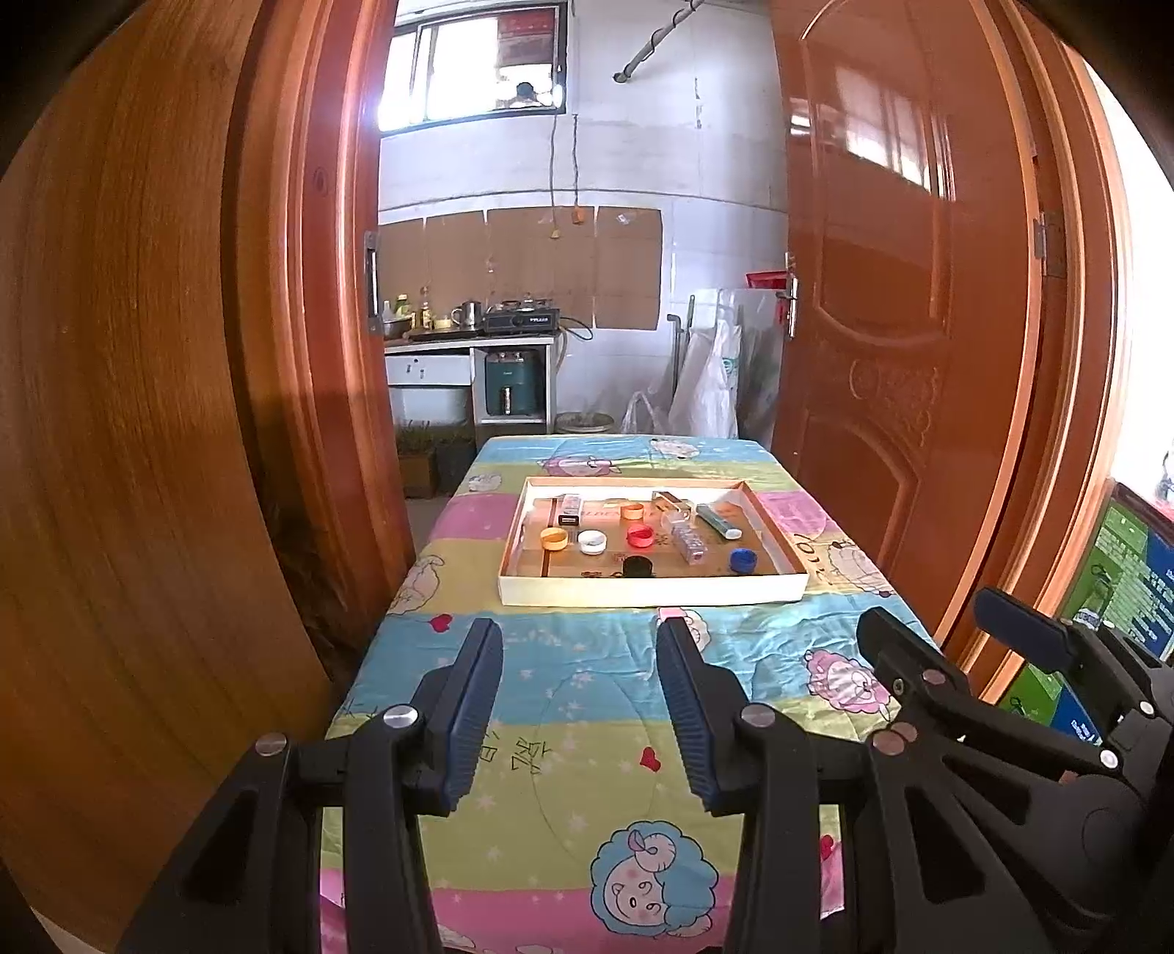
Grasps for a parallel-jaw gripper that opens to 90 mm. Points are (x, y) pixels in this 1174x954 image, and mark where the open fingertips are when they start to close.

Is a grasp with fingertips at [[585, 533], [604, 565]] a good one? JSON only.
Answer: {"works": true}

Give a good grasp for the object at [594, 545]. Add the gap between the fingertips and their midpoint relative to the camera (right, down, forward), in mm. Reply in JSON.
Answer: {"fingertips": [[572, 550], [611, 547]], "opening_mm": 44, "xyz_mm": [10, 39, 492]}

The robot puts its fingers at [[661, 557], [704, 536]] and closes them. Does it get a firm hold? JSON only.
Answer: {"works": true}

